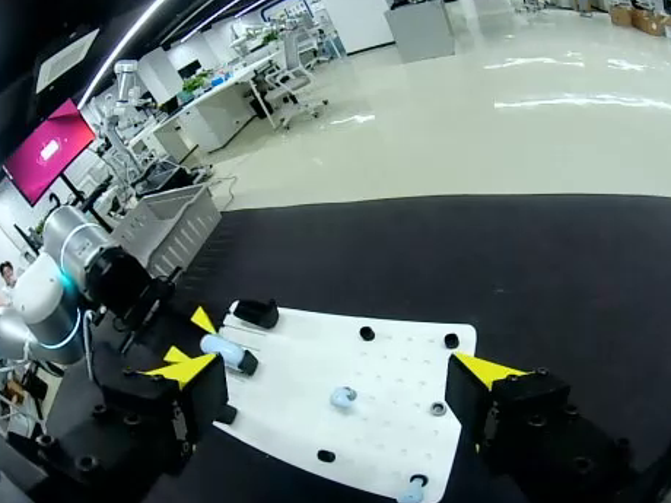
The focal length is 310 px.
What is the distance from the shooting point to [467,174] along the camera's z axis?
4.926 ft

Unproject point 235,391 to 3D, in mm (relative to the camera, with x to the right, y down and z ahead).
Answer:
(-109, 152, 299)

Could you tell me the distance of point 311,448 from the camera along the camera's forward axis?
230 mm

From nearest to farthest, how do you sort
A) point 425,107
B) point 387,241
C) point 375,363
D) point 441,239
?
point 375,363
point 441,239
point 387,241
point 425,107

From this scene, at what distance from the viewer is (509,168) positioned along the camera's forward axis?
139.5cm

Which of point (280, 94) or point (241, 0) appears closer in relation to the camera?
point (280, 94)

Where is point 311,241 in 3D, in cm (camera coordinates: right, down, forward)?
(-3.3, -1.4, 42.2)

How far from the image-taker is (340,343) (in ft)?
0.963

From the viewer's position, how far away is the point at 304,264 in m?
0.398

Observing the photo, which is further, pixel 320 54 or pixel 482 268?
pixel 320 54

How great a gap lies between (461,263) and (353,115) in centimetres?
260.5

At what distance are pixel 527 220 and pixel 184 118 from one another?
13.652 feet

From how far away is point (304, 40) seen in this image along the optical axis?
400.2 cm

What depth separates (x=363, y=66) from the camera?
3.764 meters

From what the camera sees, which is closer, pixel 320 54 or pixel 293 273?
pixel 293 273

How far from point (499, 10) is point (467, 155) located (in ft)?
16.521

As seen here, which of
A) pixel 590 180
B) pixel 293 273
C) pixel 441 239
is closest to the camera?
pixel 441 239

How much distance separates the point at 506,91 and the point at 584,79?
2.757ft

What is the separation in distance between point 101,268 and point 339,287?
272 mm

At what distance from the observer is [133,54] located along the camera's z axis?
411.8 centimetres

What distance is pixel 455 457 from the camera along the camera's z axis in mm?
185

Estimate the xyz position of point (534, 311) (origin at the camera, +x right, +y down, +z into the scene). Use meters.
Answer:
(0.180, 0.055, 0.234)

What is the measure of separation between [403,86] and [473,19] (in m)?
2.958
